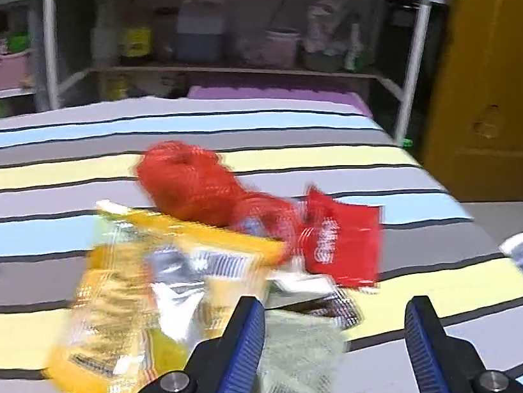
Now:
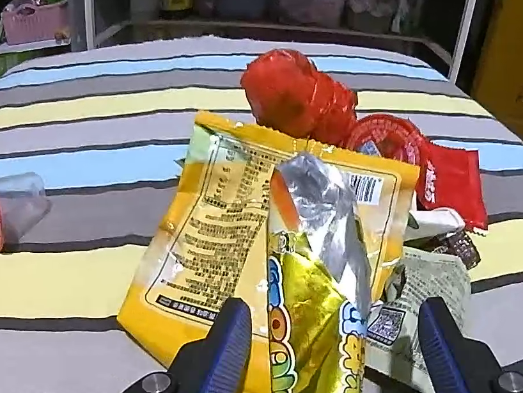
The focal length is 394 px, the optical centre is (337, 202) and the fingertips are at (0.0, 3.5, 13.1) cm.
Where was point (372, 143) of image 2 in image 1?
[252, 219]
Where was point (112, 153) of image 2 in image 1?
[52, 223]
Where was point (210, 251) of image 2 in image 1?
[113, 318]
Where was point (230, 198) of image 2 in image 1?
[130, 274]
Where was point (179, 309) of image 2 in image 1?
[89, 365]
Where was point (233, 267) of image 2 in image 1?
[130, 333]
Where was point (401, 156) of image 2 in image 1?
[276, 231]
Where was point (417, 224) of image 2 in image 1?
[288, 293]
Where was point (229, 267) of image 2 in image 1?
[128, 333]
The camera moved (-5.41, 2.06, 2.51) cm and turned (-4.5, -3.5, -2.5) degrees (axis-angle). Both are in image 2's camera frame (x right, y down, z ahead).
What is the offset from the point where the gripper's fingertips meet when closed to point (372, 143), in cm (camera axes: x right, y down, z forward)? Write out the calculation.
Match in image 1: (252, 219)
Lens distortion: small
Without the rotation = (252, 219) rotated by (4.5, 3.5, 2.5) degrees = (277, 185)
Parallax in x = 277 − 372 = -95 px
Pixels from centre = 277 − 337 = -60 px
Depth = (focal length × move right − pixels from centre × move ahead) ÷ parallax = (394 × (-5.41) − (-60) × 2.51) ÷ (-95) = (-2131.54 − (-150.6)) ÷ (-95) = -1980.94 ÷ (-95) = 20.9 cm
Right of the camera = (x − centre x) × depth ÷ focal length = (372 − 337) × 20.9 ÷ 394 = 1.9 cm
Down from the camera = (y − centre y) × depth ÷ focal length = (143 − 202) × 20.9 ÷ 394 = -3.1 cm
Offset = (right, down, depth) − fingertips = (1.9, -3.1, 20.9) − (0.0, 3.5, 13.1) = (1.9, -6.6, 7.8) cm
Between the fingers? no
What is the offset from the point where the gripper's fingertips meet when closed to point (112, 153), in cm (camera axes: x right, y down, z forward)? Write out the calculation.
Match in image 1: (52, 223)
Lens distortion: too large to triangulate
Estimated depth ≈ 24.5 cm
Right of the camera ≈ -16.0 cm
Down from the camera ≈ -3.5 cm
Offset = (right, down, depth) − fingertips = (-16.0, -3.5, 24.5) − (0.0, 3.5, 13.1) = (-16.0, -7.0, 11.4) cm
Between the fingers? no
